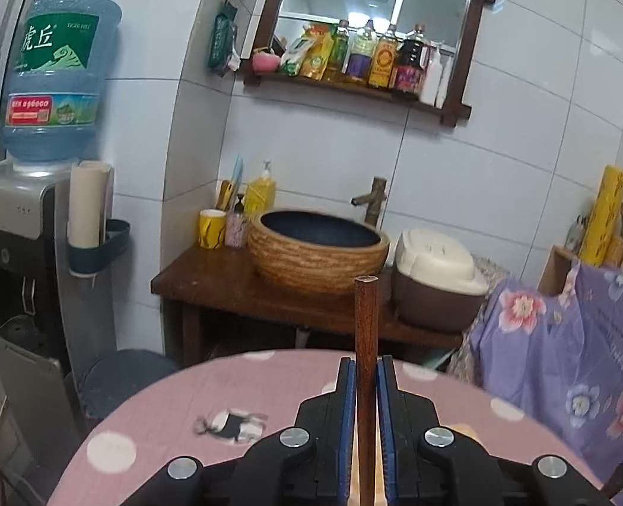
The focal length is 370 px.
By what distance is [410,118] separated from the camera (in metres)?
1.125

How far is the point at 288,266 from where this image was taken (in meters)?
0.863

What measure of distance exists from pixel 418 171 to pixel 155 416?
1.064 meters

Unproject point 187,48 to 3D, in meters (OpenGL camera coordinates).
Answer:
(-0.312, 0.487, -0.739)

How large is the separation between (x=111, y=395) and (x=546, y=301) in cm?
117.9

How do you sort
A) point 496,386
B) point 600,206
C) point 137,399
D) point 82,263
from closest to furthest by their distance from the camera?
point 137,399 → point 82,263 → point 496,386 → point 600,206

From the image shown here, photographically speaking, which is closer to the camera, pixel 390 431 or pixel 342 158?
pixel 390 431

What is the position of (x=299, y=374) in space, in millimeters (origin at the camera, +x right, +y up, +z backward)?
(-25, -210, -611)

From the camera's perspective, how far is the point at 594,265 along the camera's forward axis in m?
0.975

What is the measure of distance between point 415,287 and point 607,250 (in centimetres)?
81.7

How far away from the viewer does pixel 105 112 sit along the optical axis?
2.600 feet

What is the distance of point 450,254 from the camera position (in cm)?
81.5

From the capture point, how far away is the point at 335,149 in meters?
1.181

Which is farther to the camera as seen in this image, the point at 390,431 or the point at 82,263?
the point at 82,263

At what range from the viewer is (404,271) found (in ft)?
2.686

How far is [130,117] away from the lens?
79.5cm

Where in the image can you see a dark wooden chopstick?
[366,352]

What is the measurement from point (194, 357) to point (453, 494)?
3.207ft

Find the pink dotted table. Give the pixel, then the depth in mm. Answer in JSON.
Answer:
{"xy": [158, 411], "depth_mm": 463}

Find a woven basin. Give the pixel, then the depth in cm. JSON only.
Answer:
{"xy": [318, 257], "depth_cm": 83.3}

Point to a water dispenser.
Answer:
(28, 257)
